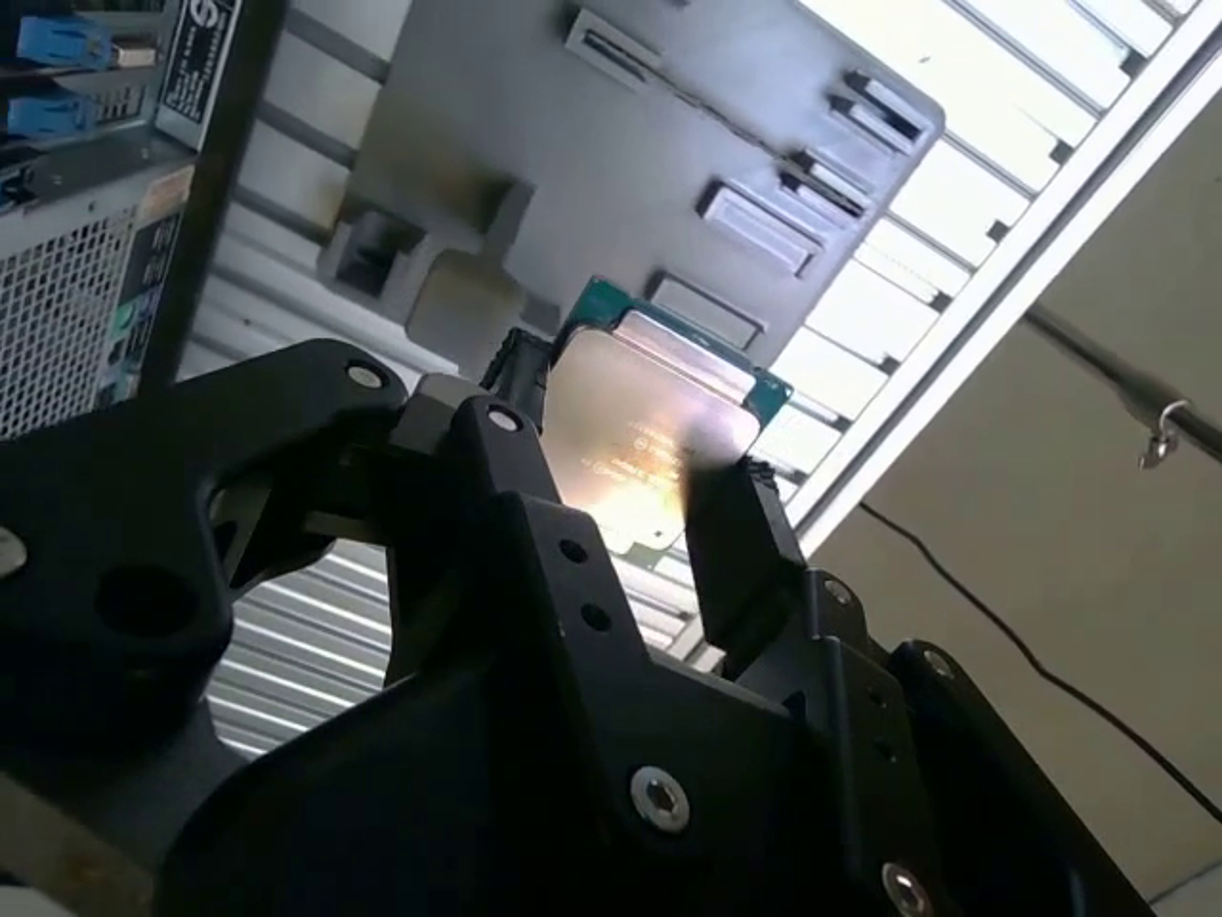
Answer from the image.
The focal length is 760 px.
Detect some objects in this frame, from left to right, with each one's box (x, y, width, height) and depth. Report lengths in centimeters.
- metal computer server: [0, 0, 235, 439], 26.8 cm
- dark metal rod: [1025, 302, 197, 160], 52.5 cm

